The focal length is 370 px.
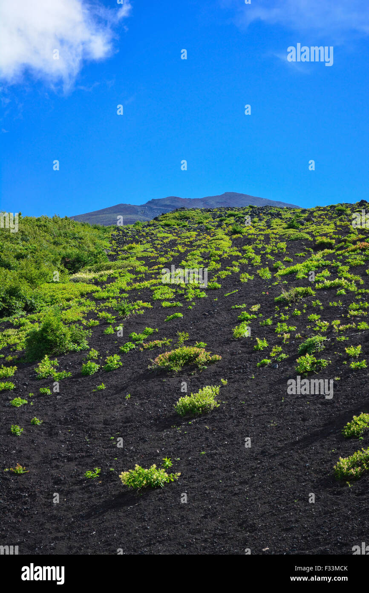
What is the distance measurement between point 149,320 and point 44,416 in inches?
309

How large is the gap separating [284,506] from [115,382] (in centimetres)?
737

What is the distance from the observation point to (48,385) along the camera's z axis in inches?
508

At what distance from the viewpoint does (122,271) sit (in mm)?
28672

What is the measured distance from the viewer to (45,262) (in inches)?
1139

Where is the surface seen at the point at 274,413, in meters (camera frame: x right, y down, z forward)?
(2.35, 3.05, 9.53)

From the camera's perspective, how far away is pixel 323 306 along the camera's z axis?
53.2 ft

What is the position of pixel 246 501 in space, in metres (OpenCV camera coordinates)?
(1.15, 3.84, 6.84)

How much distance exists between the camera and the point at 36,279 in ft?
82.0

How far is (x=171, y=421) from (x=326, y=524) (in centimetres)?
494

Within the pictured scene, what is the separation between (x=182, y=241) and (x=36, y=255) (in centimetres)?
1571

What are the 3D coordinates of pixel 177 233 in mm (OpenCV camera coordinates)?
(-877, -7895, 45625)

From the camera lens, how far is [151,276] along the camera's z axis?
2684 centimetres

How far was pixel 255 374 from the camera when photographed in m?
11.8

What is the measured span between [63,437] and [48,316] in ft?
23.2

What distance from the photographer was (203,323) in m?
16.8

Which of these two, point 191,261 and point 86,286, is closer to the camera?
point 86,286

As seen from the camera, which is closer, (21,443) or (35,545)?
(35,545)

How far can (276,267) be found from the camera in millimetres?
24953

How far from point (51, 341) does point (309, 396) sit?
10576 mm

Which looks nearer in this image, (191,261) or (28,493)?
(28,493)
